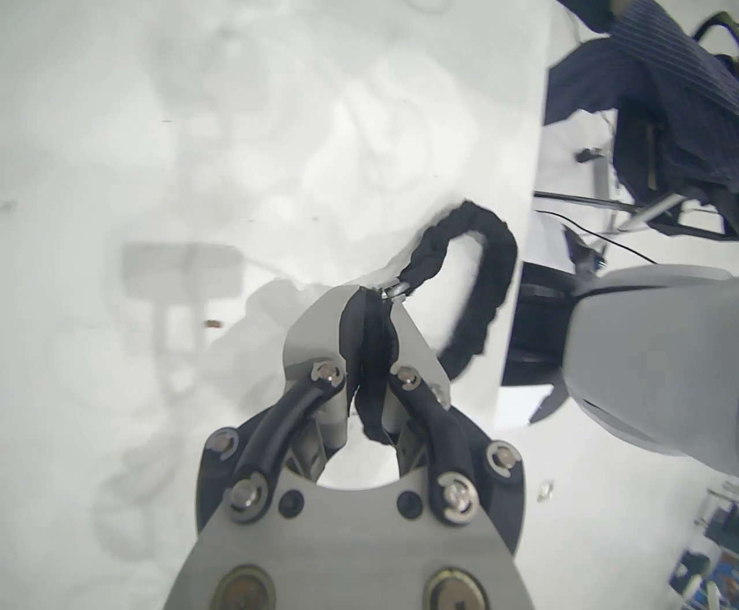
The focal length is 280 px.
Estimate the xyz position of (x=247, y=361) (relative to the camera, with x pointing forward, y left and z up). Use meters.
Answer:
(0.199, 0.077, -0.037)

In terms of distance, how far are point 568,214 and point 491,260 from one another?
1352mm

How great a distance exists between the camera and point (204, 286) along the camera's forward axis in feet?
0.604

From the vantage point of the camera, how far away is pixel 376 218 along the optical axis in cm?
22.7

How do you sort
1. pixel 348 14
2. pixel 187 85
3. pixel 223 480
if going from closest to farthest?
1. pixel 223 480
2. pixel 187 85
3. pixel 348 14

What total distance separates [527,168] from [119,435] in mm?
428

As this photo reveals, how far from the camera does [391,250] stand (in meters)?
0.235

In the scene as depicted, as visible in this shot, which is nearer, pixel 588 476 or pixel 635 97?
pixel 635 97

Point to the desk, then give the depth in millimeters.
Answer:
(173, 173), 171 millimeters

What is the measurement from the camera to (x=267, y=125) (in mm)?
189

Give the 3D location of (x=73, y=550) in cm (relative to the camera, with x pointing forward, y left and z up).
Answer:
(16.4, 19.5, -16.7)

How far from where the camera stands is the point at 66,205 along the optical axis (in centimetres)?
15.2

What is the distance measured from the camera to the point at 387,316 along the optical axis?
4.58 inches

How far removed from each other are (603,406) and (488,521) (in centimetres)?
41.4

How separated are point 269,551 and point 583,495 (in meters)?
2.339

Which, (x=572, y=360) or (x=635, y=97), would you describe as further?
(x=635, y=97)

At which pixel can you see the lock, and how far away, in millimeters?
(491, 272), 275 millimeters

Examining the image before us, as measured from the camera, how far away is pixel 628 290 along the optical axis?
1.088ft

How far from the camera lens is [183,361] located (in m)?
0.183
